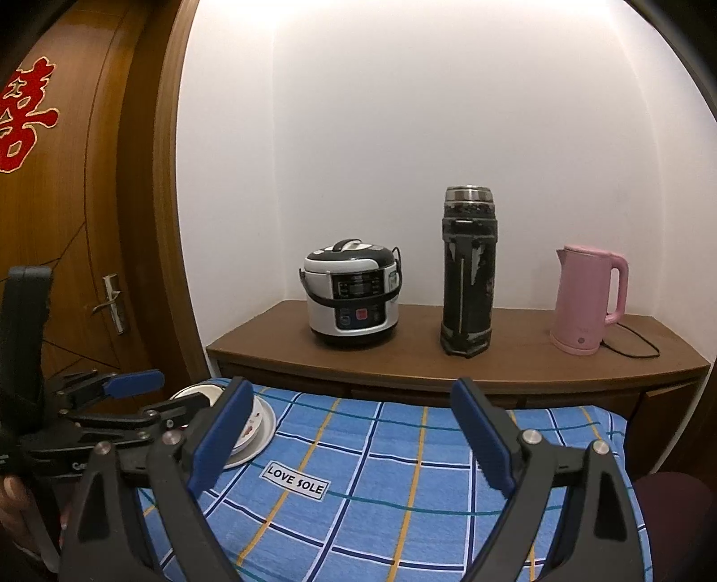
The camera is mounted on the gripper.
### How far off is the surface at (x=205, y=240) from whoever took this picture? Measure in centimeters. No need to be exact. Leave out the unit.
60

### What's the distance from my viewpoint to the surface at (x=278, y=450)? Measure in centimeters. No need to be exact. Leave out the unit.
37

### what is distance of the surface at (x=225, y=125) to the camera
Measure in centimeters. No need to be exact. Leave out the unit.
58

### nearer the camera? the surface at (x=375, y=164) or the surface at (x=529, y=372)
surface at (x=529, y=372)

